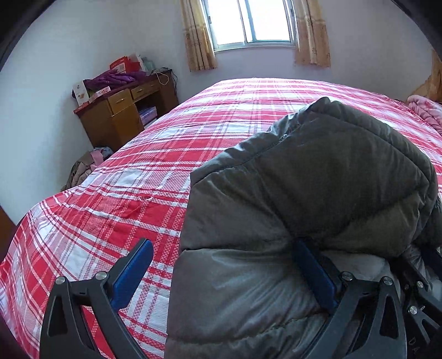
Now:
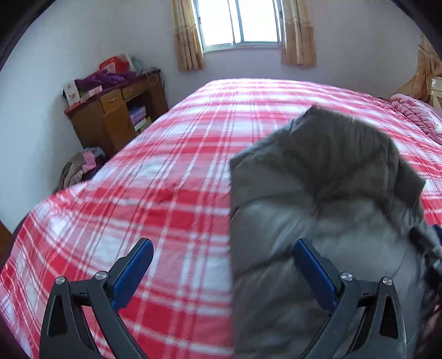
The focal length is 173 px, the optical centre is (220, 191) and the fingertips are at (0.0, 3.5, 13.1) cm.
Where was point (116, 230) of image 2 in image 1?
[86, 241]
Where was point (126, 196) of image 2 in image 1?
[100, 207]
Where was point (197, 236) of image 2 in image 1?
[154, 261]
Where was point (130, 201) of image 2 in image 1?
[102, 212]
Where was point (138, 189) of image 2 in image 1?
[112, 200]
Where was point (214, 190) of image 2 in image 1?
[186, 206]
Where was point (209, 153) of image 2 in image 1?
[192, 160]
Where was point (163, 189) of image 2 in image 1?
[134, 201]
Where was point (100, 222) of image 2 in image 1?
[75, 231]
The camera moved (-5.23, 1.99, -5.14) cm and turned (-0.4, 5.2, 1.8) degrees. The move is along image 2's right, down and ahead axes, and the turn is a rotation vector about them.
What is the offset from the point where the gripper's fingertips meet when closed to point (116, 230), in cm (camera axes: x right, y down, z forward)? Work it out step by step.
Same point in image 1: (86, 241)
Lens distortion: too large to triangulate
Estimated depth ≈ 21.8 cm
Right of the camera ≈ -15.4 cm
Down from the camera ≈ 5.8 cm
Offset = (right, down, depth) - fingertips = (-15.4, 5.8, 21.8) - (0.0, 3.5, 13.1) = (-15.4, 2.3, 8.7) cm
Between the fingers? no
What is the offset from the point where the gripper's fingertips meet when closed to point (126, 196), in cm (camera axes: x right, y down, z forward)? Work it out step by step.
Same point in image 1: (100, 207)
Lens distortion: too large to triangulate
Estimated depth ≈ 26.8 cm
Right of the camera ≈ -16.4 cm
Down from the camera ≈ 0.9 cm
Offset = (right, down, depth) - fingertips = (-16.4, 0.9, 26.8) - (0.0, 3.5, 13.1) = (-16.4, -2.6, 13.7) cm
Between the fingers? no
